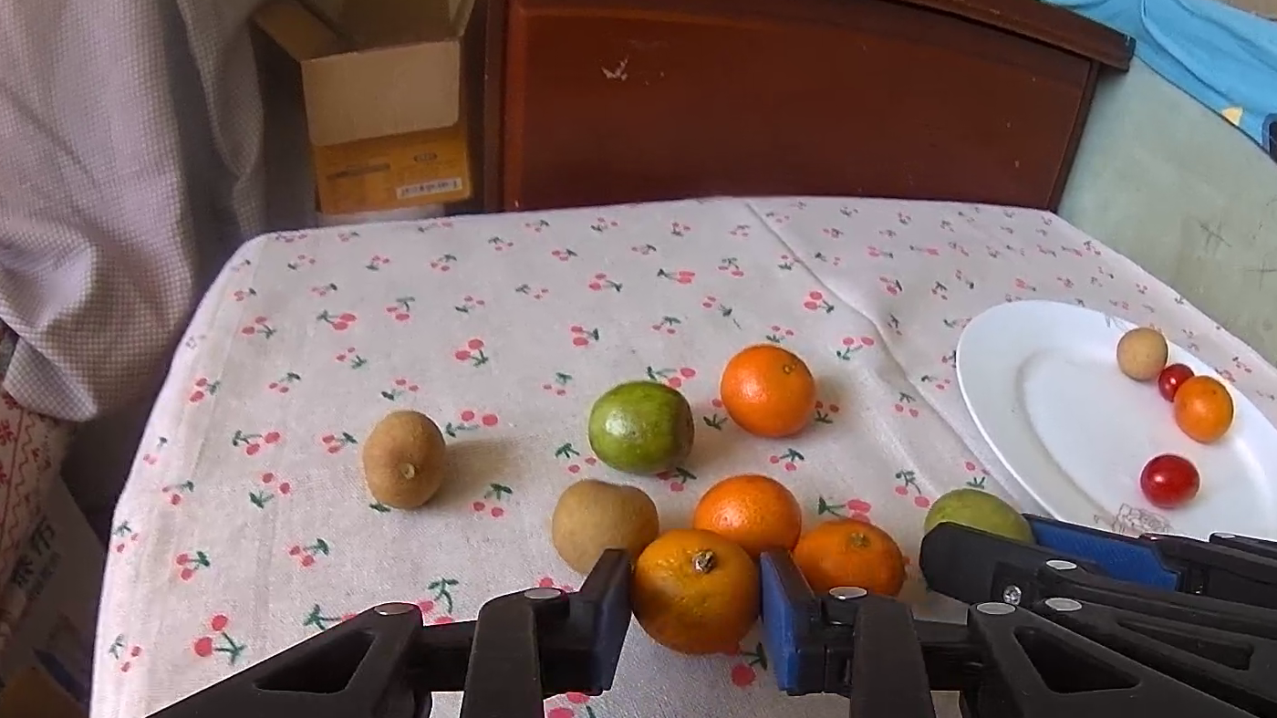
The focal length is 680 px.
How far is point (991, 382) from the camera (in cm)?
26.6
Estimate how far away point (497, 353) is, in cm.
25.6
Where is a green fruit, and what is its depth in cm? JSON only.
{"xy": [641, 425], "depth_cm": 20.3}
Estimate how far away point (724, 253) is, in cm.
34.2
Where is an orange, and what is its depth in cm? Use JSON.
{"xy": [691, 587], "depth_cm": 13.7}
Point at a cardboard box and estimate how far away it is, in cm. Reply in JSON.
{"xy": [378, 71], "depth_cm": 41.7}
